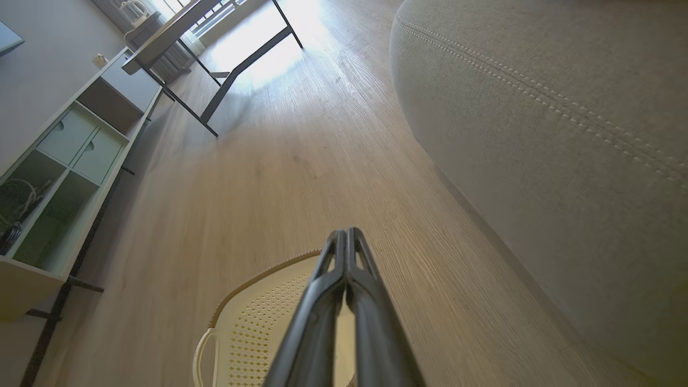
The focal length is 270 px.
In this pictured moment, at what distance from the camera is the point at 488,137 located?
25.1cm

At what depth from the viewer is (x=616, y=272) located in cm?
16.6

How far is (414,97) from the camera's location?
383 millimetres

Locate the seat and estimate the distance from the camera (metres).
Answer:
(537, 134), 0.192 metres

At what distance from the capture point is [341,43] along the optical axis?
1.279 meters

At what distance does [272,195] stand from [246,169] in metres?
0.248

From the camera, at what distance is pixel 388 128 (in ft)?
2.549

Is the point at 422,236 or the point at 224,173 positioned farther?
the point at 224,173

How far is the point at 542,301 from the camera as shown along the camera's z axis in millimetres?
390

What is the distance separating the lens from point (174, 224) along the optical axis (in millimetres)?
1092

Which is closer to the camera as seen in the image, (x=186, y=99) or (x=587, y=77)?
(x=587, y=77)

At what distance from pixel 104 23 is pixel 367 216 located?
3352mm

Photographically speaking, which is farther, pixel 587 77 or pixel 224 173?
pixel 224 173

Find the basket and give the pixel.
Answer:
(252, 322)

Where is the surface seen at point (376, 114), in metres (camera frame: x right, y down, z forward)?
(0.104, -0.245, 0.841)

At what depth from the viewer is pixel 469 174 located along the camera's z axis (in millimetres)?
337

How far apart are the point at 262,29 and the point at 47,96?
1524mm

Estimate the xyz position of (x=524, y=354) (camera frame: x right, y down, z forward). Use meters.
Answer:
(0.256, 0.231, 0.366)

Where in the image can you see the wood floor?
[269,188]

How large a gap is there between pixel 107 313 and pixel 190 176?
2.112 ft
